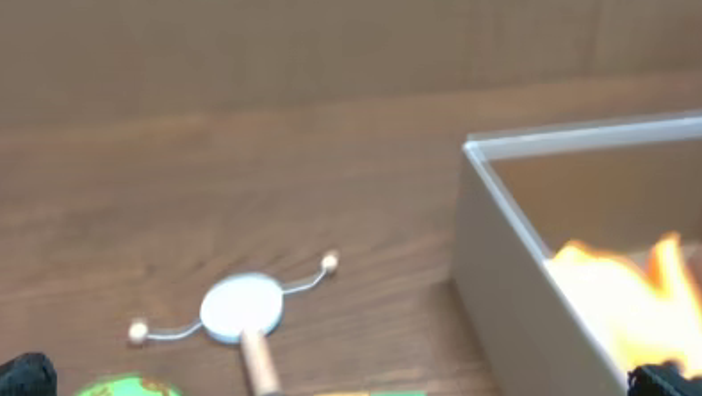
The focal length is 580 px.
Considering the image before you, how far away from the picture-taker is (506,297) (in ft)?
0.960

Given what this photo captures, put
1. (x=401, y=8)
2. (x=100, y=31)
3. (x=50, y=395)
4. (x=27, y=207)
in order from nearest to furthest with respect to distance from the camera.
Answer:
(x=50, y=395), (x=27, y=207), (x=100, y=31), (x=401, y=8)

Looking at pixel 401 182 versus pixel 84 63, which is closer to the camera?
pixel 401 182

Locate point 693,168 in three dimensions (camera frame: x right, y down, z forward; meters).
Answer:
(0.219, -0.019, 0.370)

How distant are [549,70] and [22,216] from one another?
550mm

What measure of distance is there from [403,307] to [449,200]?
0.127 meters

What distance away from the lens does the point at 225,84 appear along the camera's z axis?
1.959 feet

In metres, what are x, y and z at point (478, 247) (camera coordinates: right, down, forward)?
(0.071, 0.027, 0.325)

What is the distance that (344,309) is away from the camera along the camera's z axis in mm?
368

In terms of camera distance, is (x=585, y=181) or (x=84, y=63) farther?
(x=84, y=63)

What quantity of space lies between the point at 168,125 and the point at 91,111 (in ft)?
0.266

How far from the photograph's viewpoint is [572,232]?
0.385 metres

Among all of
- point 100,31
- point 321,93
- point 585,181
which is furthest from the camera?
point 321,93

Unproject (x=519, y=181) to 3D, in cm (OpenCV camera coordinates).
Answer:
(10.3, -1.1, 35.5)

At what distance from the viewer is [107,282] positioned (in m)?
0.393

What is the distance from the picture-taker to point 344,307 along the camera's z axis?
0.369 metres

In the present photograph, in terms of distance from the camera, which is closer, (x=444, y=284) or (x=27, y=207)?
(x=444, y=284)

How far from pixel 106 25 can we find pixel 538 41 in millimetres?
449

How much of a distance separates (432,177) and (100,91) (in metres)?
0.346

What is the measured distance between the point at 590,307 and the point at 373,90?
1.302 feet

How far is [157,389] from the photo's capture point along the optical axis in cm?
25.0

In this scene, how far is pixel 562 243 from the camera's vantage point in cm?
38.9

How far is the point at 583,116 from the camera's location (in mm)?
579
